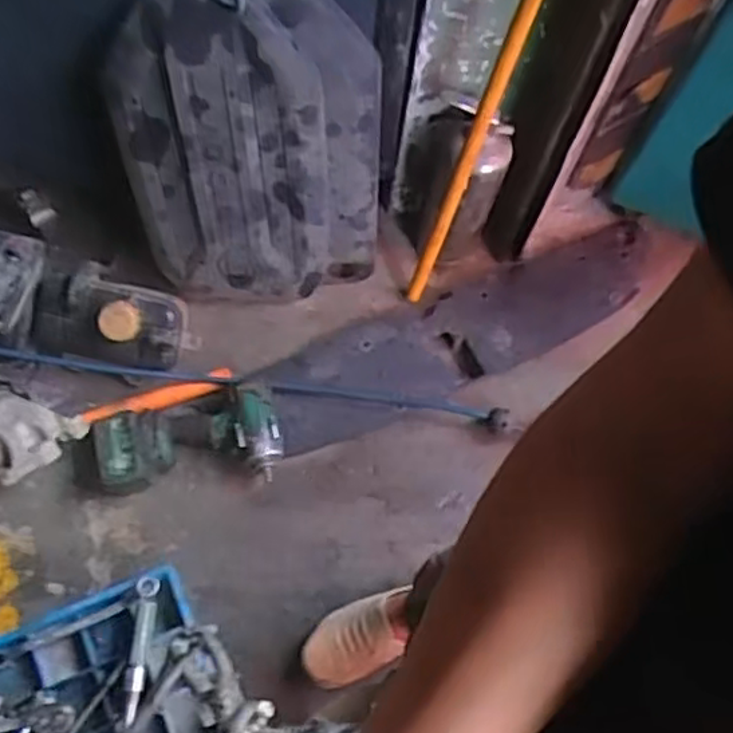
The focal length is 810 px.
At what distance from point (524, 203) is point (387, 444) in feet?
1.720

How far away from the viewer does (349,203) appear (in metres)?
1.371

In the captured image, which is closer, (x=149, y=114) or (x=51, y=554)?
(x=149, y=114)

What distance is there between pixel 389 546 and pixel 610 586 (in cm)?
105.8

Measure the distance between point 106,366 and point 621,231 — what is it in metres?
1.052

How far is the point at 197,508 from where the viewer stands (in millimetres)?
1376

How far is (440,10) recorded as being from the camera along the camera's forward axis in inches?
44.64

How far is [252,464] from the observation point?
4.413ft

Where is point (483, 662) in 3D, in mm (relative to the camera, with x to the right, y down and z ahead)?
(49, 125, 341)

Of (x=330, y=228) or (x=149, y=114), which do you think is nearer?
(x=149, y=114)

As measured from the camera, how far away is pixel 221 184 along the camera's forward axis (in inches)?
50.02

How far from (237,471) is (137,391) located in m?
0.235

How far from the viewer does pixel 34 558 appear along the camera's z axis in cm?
132.1

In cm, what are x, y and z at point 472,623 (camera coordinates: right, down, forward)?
(4.4, 10.8, 33.9)

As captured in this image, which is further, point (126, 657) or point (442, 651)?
point (126, 657)

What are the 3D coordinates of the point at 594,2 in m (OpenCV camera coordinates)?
(0.307, -0.491, 1.107)

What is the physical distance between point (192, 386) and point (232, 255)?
23.8 centimetres

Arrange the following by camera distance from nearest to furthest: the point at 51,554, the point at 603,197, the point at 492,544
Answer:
the point at 492,544
the point at 51,554
the point at 603,197

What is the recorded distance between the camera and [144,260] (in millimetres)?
1568

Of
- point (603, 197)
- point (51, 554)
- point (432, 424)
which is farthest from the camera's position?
point (603, 197)

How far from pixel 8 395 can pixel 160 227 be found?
1.199 ft

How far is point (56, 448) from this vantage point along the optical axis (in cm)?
130.7

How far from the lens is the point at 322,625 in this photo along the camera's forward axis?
4.102 ft
